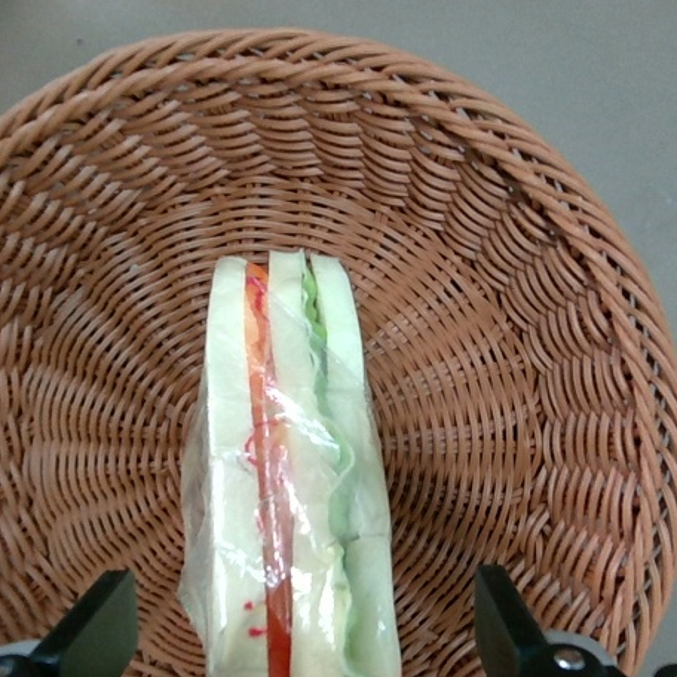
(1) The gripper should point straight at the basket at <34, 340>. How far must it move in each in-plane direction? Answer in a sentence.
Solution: The planar move that aligns the end effector with the basket at <34, 340> is 121 mm left and 48 mm up.
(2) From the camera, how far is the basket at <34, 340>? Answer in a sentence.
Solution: The depth of the basket at <34, 340> is 248 mm.
